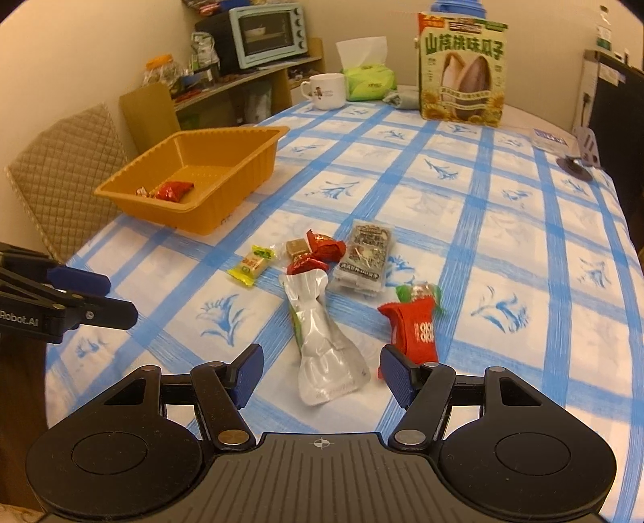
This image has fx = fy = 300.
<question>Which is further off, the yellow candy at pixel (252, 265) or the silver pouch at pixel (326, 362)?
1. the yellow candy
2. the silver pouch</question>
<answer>1.</answer>
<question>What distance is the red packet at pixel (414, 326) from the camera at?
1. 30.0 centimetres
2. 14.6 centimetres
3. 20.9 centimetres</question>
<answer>3.</answer>
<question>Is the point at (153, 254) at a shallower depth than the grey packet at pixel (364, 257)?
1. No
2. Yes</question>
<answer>1.</answer>
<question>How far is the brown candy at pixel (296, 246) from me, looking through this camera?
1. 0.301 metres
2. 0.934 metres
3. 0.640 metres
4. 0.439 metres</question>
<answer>1.</answer>
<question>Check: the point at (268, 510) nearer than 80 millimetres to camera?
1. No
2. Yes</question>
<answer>2.</answer>
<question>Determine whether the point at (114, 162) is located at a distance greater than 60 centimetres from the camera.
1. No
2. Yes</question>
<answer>2.</answer>
